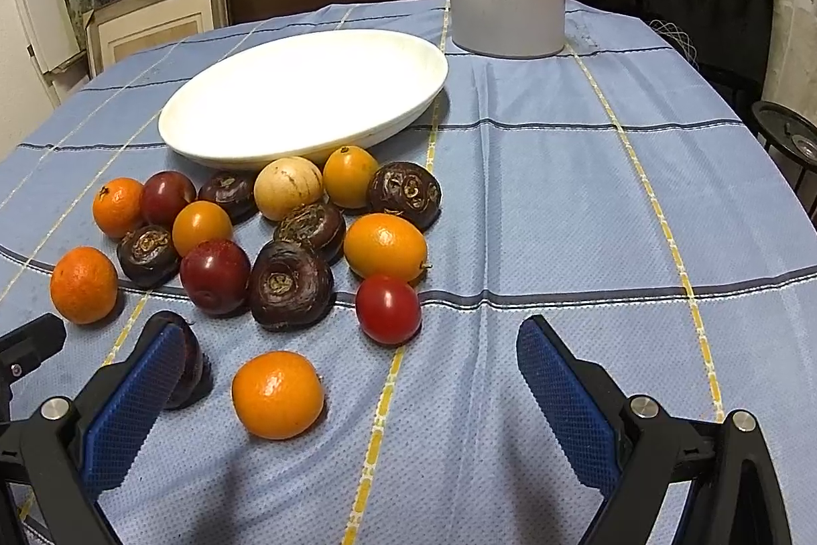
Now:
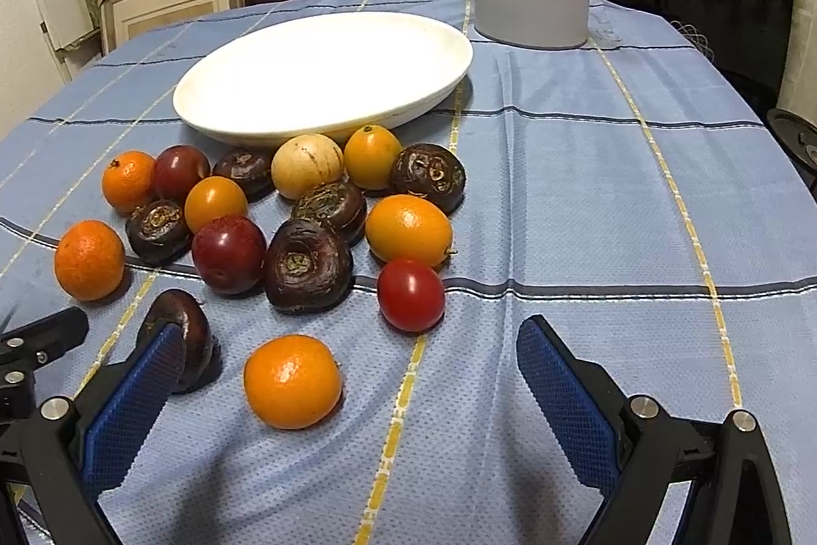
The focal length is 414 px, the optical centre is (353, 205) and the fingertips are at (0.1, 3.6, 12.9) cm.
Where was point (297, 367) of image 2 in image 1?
[280, 381]
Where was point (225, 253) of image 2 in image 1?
[211, 275]
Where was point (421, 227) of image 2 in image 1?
[395, 244]
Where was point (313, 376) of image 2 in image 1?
[295, 389]
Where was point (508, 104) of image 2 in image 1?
[484, 117]
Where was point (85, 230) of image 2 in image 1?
[79, 256]
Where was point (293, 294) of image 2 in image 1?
[276, 312]
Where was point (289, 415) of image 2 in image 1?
[275, 427]
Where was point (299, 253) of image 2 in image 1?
[281, 273]
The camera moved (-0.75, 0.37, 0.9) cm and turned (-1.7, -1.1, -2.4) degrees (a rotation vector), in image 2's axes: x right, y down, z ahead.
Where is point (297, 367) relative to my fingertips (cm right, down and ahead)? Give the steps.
Match in image 1: (280, 381)
Lens distortion: too large to triangulate
Depth ≈ 13.5 cm
Right of the camera ≈ -1.9 cm
Down from the camera ≈ 5.6 cm
Offset = (right, down, depth) - fingertips = (-1.9, 5.6, 13.5) - (0.1, 3.6, 12.9) = (-2.0, 2.0, 0.6) cm
If I closed now, would that point be between the fingertips? no
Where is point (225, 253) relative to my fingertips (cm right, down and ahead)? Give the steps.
Match in image 1: (211, 275)
Lens distortion: small
With the camera's turn undone = (211, 275) rotated by (1.7, 1.1, 2.4) degrees = (218, 256)
Disparity in x = 218 - 225 = -7 px, too small to triangulate
Depth ≈ 18.4 cm
Right of the camera ≈ -5.9 cm
Down from the camera ≈ 2.2 cm
Offset = (right, down, depth) - fingertips = (-5.9, 2.2, 18.4) - (0.1, 3.6, 12.9) = (-6.0, -1.4, 5.5) cm
If I closed now, would that point be between the fingertips? no
